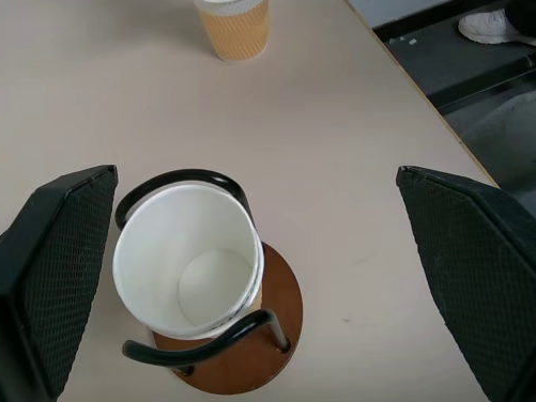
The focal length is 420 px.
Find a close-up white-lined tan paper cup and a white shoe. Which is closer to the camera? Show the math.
Close-up white-lined tan paper cup: pixel (230, 3), depth: about 32.9 cm
White shoe: pixel (487, 27), depth: about 108.4 cm
Compare the depths: 32.9 < 108.4
Closer to the camera: close-up white-lined tan paper cup
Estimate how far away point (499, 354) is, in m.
0.068
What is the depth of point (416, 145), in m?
0.316
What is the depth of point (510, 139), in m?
0.406
